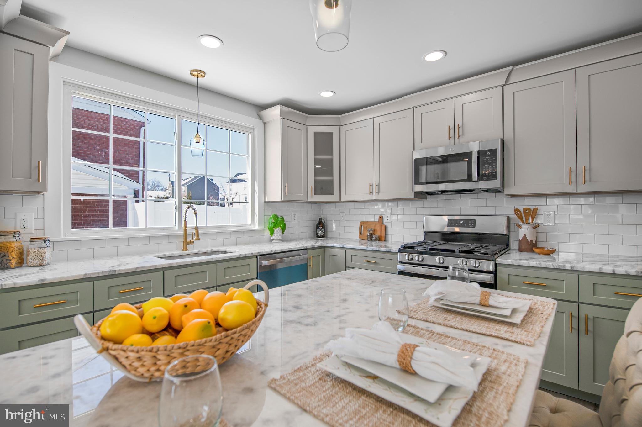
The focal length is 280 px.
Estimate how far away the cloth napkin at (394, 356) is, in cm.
55.2
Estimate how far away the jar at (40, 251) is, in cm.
180.7
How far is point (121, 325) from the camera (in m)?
0.53
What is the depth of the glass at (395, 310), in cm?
82.0
